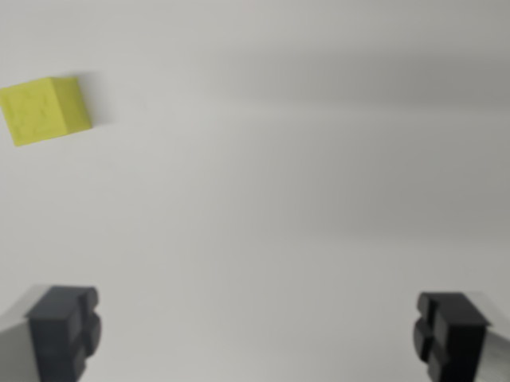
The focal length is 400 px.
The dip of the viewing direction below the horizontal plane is 76°.
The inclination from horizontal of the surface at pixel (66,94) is 90°.
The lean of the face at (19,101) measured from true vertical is 88°.
